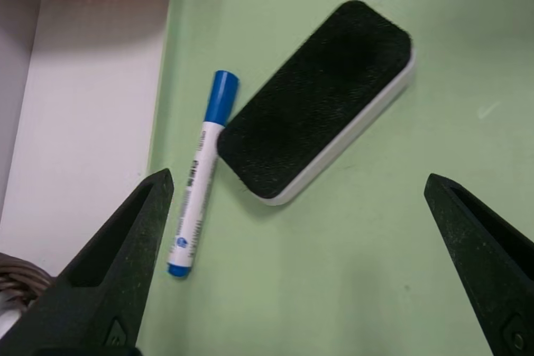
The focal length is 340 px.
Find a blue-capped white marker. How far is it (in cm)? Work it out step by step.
Position in the image: (225, 82)
Edges: (176, 276), (228, 72)
Size in the image = √((228 - 176)² + (276 - 72)²) = 211 px
True size ≈ 14.3 cm
Distance = focal length · true size / size in the image = 340 · 14.3 / 211 = 23.0 cm
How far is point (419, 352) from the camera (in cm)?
18.6
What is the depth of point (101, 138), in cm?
28.6
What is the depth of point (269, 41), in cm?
24.6
